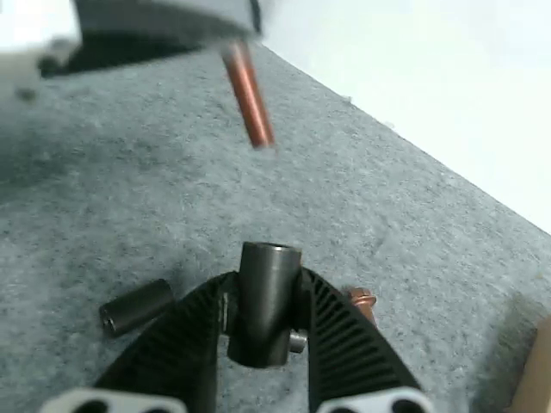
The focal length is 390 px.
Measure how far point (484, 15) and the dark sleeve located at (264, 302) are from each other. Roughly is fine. Around 38 centimetres.
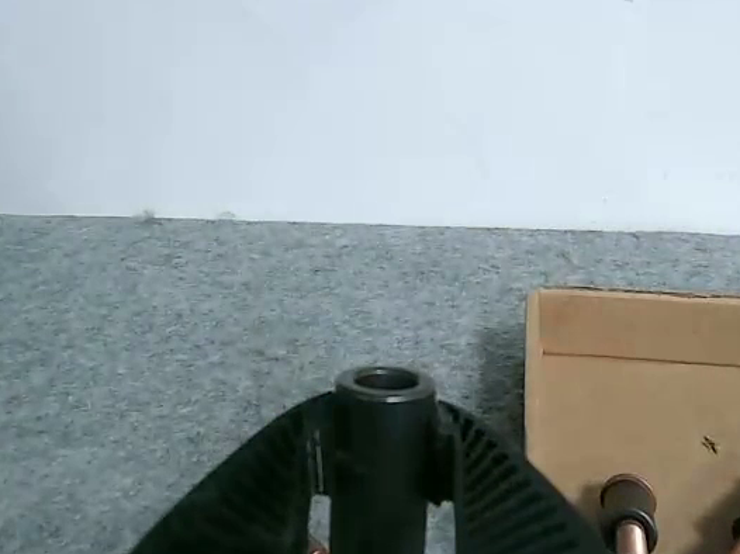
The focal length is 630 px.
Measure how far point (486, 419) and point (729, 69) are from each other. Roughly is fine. Around 28 centimetres.
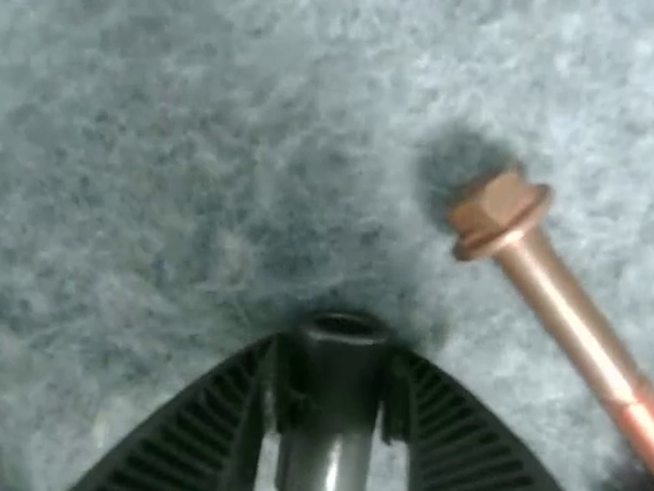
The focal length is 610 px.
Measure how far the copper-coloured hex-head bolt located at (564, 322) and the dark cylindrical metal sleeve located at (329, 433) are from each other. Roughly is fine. Around 4 centimetres.
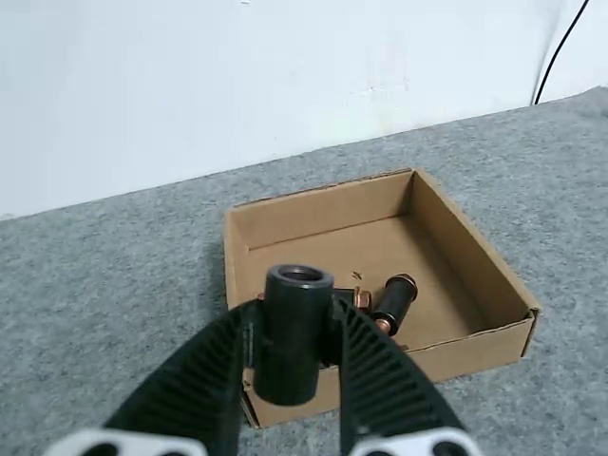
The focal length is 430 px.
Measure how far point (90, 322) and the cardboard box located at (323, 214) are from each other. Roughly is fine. Around 18 centimetres.
